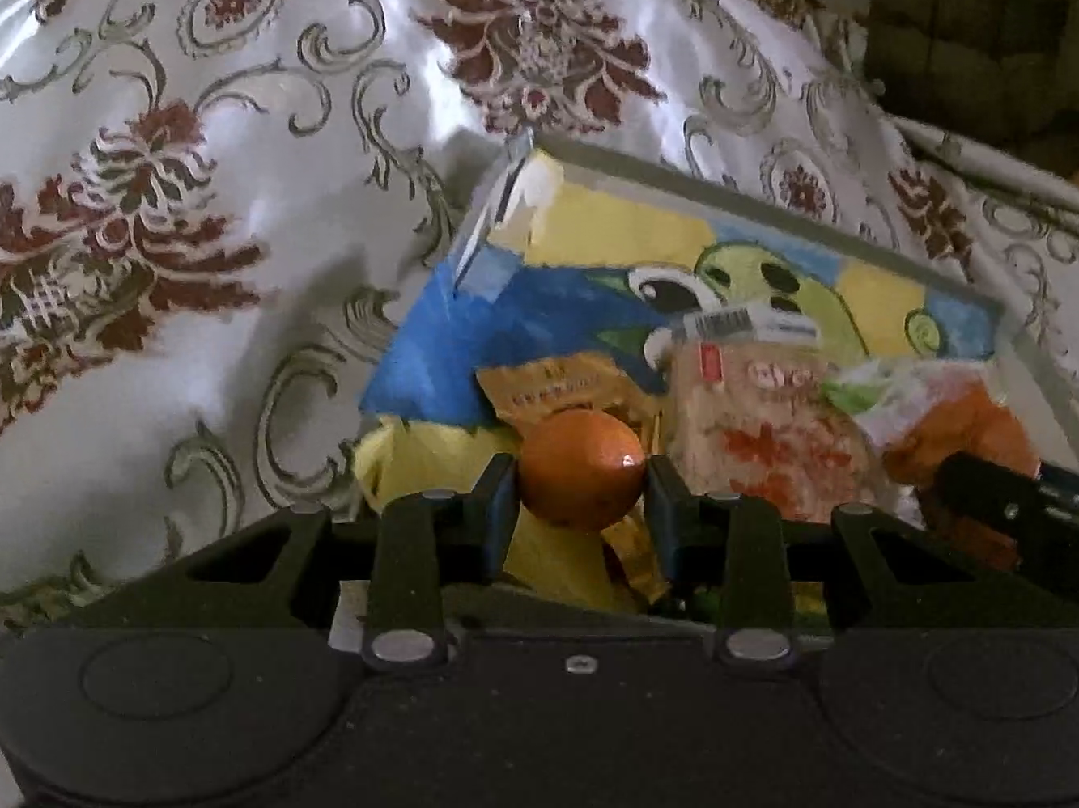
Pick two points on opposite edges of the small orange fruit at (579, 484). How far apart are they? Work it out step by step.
Actual size ≈ 2.9 cm
Endpoints: (574, 529), (589, 409)
Size in pixels = √((589 - 574)² + (529 - 409)²) = 121 px
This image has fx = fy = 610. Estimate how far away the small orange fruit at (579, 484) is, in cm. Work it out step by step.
Depth = focal length × actual size / size in pixels = 610 × 2.9 / 121 = 14.6 cm
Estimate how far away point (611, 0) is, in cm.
39.5
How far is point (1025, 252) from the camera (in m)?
0.425
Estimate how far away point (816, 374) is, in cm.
21.8
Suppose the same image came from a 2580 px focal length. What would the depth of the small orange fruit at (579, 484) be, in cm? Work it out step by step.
Depth = focal length × actual size / size in pixels = 2580 × 2.9 / 121 = 61.8 cm
